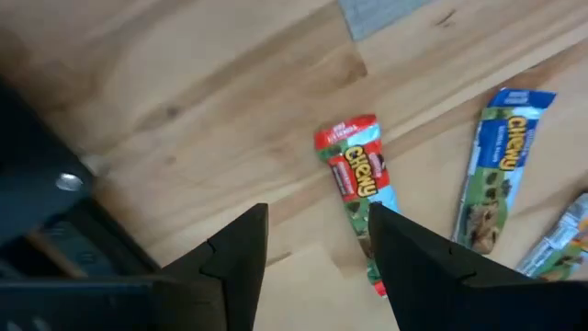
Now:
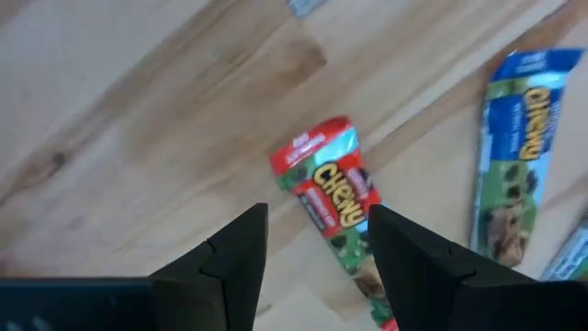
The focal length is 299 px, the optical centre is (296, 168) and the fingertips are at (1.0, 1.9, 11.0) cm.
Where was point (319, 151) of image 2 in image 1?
[351, 136]
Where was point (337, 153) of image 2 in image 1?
[364, 140]
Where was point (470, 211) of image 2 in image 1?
[457, 205]
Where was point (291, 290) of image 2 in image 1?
[308, 243]
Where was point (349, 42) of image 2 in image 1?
[386, 63]
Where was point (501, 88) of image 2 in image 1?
[492, 113]
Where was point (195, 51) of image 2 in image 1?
[279, 53]
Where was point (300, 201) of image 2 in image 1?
[331, 170]
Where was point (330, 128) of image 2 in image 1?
[361, 122]
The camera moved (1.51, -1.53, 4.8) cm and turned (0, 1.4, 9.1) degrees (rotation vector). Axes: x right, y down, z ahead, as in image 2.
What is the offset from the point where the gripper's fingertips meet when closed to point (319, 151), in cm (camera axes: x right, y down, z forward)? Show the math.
Same point in image 1: (351, 136)
Lens distortion: small
Without the rotation = (351, 136) rotated by (0, -1.4, -9.1) degrees = (338, 128)
Parallax in y = 128 - 151 = -23 px
Pixels from centre = 128 - 168 = -40 px
Depth = (focal length * move down - pixels from centre * move ahead) / parallax = (299 * (-1.53) - (-40) * 4.8) / (-23) = (-457.47 - (-192)) / (-23) = -265.47 / (-23) = 11.5 cm
Right of the camera = (x - centre x) * depth / focal length = (319 - 296) * 11.5 / 299 = 0.9 cm
Down from the camera = (y - centre y) * depth / focal length = (151 - 168) * 11.5 / 299 = -0.7 cm
Offset = (right, down, depth) - fingertips = (0.9, -0.7, 11.5) - (1.0, 1.9, 11.0) = (-0.1, -2.6, 0.5) cm
Between the fingers? no
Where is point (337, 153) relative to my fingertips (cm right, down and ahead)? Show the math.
Same point in image 1: (364, 140)
Lens distortion: small
Without the rotation = (364, 140) rotated by (0, -1.4, -9.1) degrees = (351, 130)
Parallax in y = 130 - 153 = -23 px
Pixels from centre = 130 - 168 = -38 px
Depth = (focal length * move down - pixels from centre * move ahead) / parallax = (299 * (-1.53) - (-38) * 4.8) / (-23) = (-457.47 - (-182.4)) / (-23) = -275.07 / (-23) = 12.0 cm
Right of the camera = (x - centre x) * depth / focal length = (337 - 296) * 12.0 / 299 = 1.6 cm
Down from the camera = (y - centre y) * depth / focal length = (153 - 168) * 12.0 / 299 = -0.6 cm
Offset = (right, down, depth) - fingertips = (1.6, -0.6, 12.0) - (1.0, 1.9, 11.0) = (0.6, -2.5, 1.0) cm
Between the fingers? no
